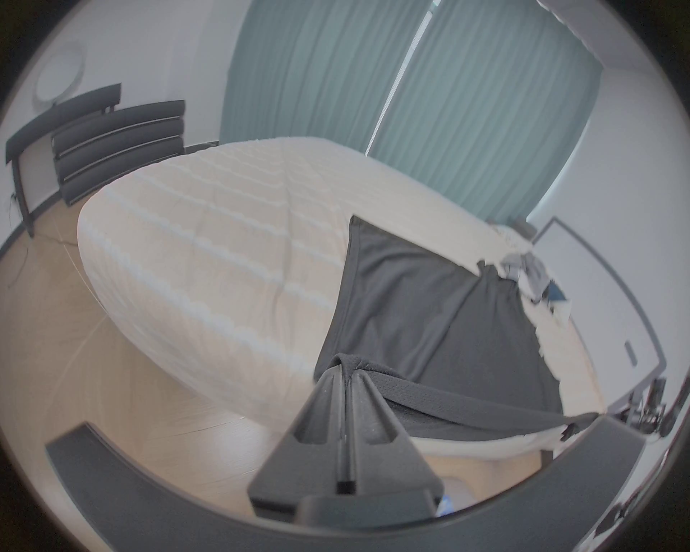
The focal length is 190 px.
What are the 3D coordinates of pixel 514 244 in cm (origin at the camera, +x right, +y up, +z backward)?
(122.3, 22.9, -104.0)

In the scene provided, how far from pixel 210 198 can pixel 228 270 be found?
0.175 m

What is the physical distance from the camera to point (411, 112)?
1.136 m

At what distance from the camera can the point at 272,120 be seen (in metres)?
1.398

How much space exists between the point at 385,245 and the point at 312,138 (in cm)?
114.8

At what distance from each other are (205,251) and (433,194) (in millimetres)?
1258

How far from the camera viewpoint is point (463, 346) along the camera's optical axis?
24.3 cm

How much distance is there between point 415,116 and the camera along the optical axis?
1152mm

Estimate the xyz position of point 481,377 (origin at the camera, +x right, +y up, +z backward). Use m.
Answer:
(0.199, -0.147, -0.212)

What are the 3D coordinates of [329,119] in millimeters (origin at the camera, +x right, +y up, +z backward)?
(-129, 1352, -1314)

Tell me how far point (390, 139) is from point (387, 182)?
3.015ft

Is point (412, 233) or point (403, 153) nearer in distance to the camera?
point (412, 233)

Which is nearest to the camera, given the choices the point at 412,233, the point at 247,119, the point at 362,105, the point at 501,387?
the point at 501,387

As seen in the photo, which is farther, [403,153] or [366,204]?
[403,153]

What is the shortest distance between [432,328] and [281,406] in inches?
8.41

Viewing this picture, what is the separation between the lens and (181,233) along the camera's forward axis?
196 mm

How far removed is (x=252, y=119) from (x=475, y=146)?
2.094 m

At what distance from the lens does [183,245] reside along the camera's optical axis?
0.615ft

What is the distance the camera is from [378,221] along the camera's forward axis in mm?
419

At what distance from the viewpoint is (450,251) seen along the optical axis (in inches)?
18.61

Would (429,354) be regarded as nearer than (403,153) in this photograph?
Yes

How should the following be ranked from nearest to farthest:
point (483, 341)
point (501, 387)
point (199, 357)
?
point (199, 357) < point (501, 387) < point (483, 341)

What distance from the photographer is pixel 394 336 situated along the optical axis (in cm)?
21.5
